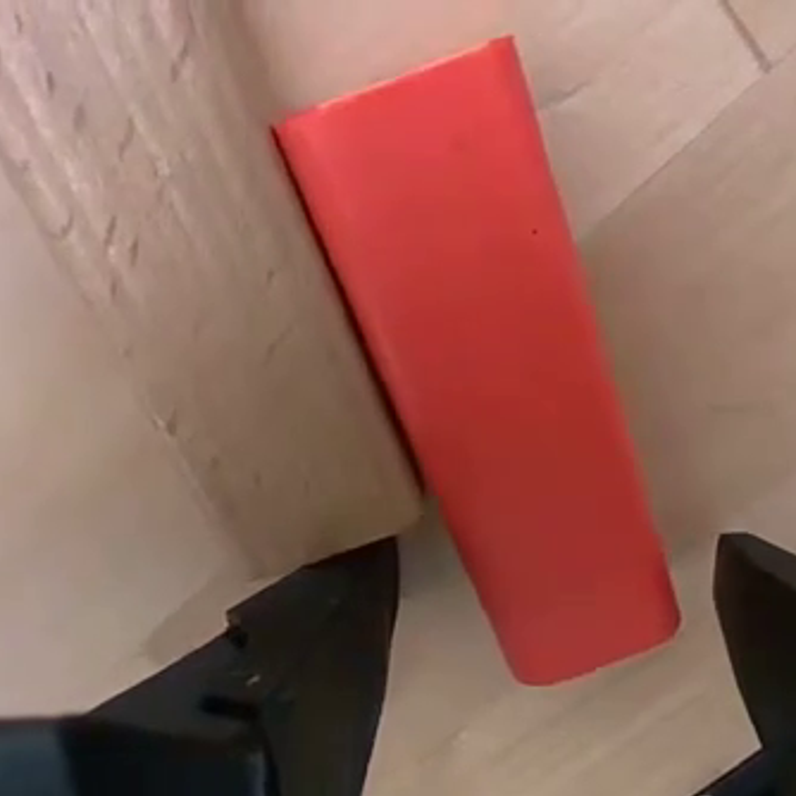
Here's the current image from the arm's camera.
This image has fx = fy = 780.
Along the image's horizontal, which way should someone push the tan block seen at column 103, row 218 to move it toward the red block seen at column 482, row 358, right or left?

Right

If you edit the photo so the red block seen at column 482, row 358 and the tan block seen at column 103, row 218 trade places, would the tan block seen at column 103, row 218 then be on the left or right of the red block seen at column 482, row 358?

Right

